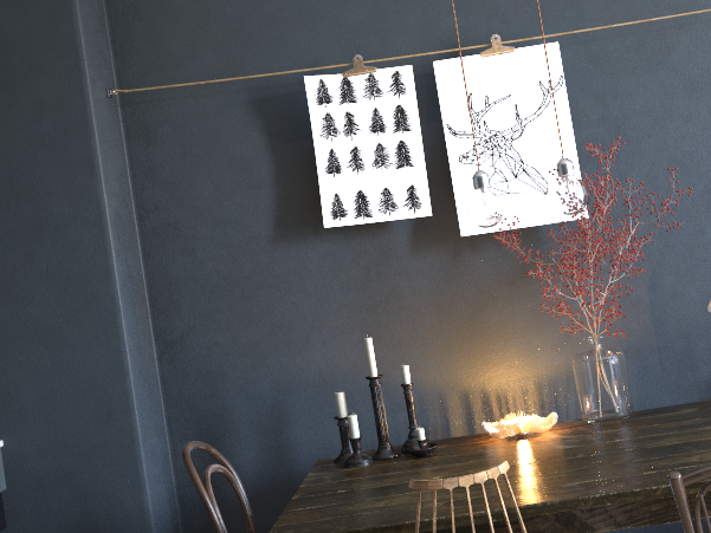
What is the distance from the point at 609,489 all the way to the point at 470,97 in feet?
5.39

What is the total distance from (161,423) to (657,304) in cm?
187

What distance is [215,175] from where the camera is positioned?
12.9 ft

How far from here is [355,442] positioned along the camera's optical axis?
3497 mm

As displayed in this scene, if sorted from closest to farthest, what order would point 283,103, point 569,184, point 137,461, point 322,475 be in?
point 569,184 → point 322,475 → point 137,461 → point 283,103

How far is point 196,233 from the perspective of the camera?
155 inches

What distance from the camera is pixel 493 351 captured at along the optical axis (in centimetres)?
385

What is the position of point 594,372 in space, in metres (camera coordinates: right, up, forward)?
(0.80, -0.35, 3.50)

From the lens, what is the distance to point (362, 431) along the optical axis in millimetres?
3898

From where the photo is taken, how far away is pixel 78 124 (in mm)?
3680

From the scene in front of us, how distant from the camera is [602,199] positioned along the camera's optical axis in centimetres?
350

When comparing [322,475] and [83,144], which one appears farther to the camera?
[83,144]

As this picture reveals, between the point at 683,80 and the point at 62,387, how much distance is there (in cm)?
247

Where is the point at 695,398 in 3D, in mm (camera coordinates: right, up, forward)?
(1226, -478, 3786)

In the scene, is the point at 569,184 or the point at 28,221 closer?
the point at 569,184

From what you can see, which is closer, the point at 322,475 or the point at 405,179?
the point at 322,475

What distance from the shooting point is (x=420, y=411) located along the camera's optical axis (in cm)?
388

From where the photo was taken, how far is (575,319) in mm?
3824

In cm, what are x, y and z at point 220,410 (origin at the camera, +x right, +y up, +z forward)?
(-50, -54, 395)

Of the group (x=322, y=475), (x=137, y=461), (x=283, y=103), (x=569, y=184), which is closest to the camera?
(x=569, y=184)

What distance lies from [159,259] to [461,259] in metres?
1.13

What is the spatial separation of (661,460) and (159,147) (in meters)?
2.16

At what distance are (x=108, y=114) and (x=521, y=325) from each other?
66.8 inches
